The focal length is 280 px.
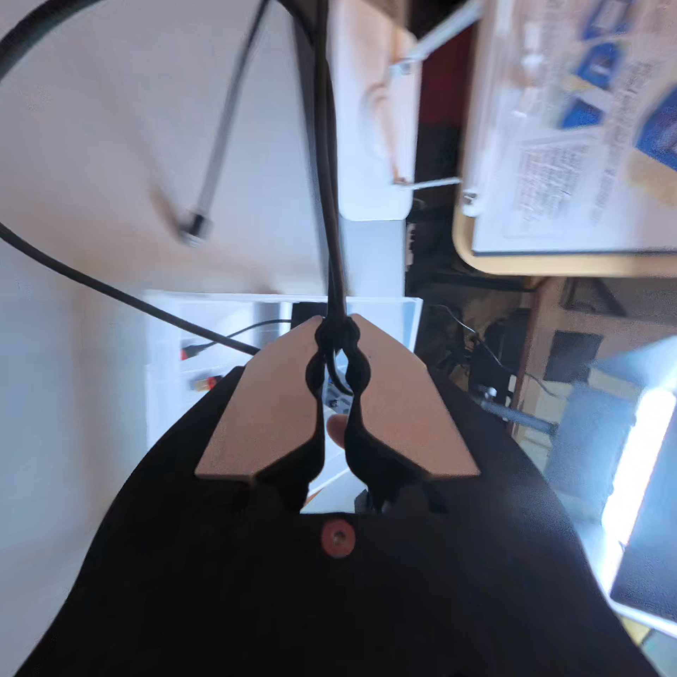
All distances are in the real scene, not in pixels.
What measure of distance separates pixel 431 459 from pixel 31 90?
297 mm

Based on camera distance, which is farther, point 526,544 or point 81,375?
point 81,375

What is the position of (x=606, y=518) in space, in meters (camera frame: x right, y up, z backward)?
(0.364, -0.244, -0.386)

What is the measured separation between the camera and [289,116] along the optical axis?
29.3cm

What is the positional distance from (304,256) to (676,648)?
6.703m

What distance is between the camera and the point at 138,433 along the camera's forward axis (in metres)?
0.264

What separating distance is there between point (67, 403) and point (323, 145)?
0.872 ft

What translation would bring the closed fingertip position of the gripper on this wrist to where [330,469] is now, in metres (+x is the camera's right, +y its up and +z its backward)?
(-0.009, -0.164, -0.195)

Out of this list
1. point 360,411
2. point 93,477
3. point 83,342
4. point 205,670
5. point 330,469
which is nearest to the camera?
point 205,670

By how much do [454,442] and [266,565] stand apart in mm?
49

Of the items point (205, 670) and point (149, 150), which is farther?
point (149, 150)

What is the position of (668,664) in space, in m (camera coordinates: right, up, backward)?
(4.253, -4.212, -3.666)

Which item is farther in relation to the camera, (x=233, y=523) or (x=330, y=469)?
(x=330, y=469)

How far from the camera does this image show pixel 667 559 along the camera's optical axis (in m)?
0.187

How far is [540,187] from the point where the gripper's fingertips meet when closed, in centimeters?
26.3

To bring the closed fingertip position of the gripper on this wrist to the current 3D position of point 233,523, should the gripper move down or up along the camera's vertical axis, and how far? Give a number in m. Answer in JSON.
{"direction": "down", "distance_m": 0.042}

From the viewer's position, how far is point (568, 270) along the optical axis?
0.936 ft

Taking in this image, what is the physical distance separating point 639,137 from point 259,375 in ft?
1.157

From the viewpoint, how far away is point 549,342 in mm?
1869

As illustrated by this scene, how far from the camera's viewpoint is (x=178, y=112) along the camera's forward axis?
0.227 meters

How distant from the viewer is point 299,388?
0.086 metres

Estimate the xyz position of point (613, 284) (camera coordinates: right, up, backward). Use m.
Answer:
(2.299, 0.450, -2.376)

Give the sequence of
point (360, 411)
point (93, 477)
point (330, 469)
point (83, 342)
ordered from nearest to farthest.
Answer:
point (360, 411) < point (83, 342) < point (93, 477) < point (330, 469)

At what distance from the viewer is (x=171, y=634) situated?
4.0 cm

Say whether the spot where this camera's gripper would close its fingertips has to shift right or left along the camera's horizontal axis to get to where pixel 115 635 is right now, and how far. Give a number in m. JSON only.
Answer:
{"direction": "left", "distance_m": 0.030}

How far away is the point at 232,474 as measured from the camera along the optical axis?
0.064 m
